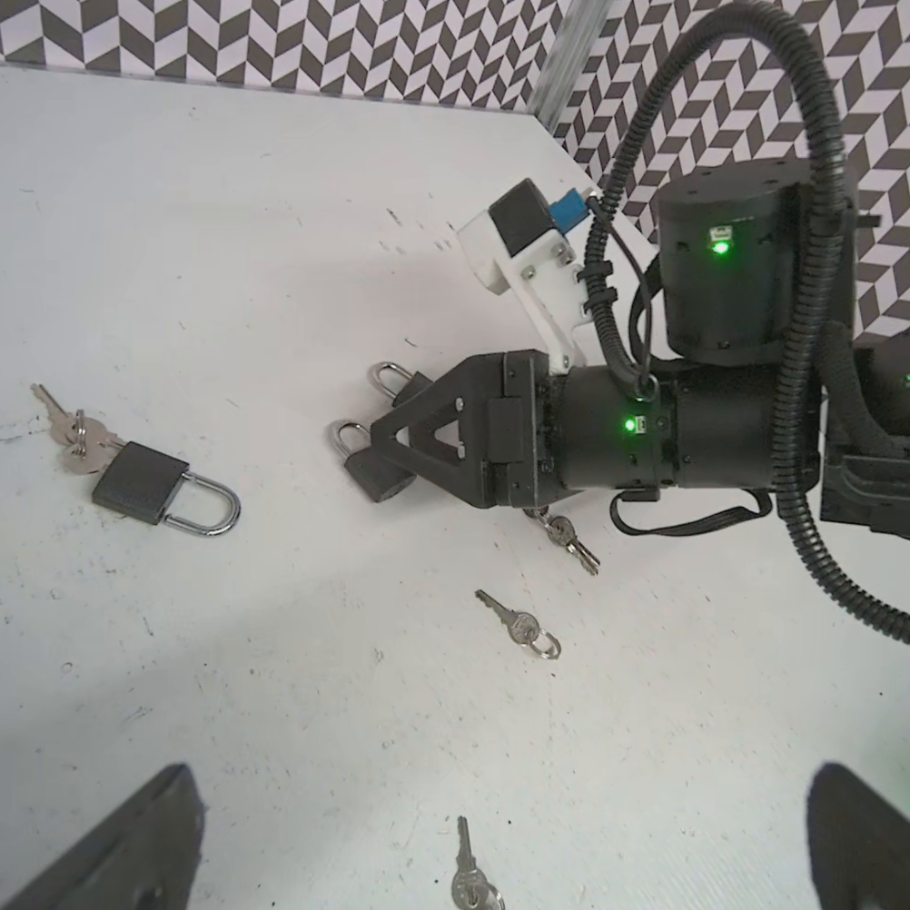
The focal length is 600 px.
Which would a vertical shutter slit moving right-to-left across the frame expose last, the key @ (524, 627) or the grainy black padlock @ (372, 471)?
the grainy black padlock
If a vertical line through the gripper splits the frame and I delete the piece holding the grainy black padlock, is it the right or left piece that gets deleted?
left
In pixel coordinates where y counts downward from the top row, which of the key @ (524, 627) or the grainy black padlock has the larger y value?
the key
